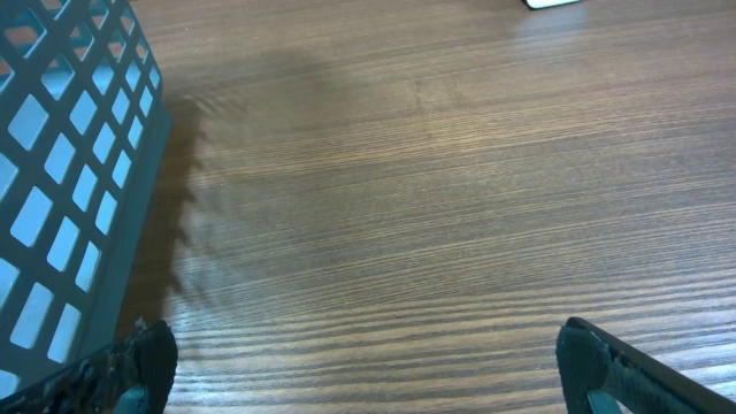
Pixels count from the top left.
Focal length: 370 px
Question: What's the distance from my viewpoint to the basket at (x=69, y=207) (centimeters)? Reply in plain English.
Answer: The basket at (x=69, y=207) sits 19.2 centimeters from the camera.

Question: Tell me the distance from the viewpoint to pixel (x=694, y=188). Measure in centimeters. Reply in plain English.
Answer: The distance between the lens and pixel (x=694, y=188) is 26.3 centimeters.

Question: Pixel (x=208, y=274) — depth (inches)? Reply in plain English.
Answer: The distance between the lens and pixel (x=208, y=274) is 10.0 inches.

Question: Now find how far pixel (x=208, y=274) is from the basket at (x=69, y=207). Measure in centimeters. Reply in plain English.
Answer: The basket at (x=69, y=207) and pixel (x=208, y=274) sit about 8.9 centimeters from each other.

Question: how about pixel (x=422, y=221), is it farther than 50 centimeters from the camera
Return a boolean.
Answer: false

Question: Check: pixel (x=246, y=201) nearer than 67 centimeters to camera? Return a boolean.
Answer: true

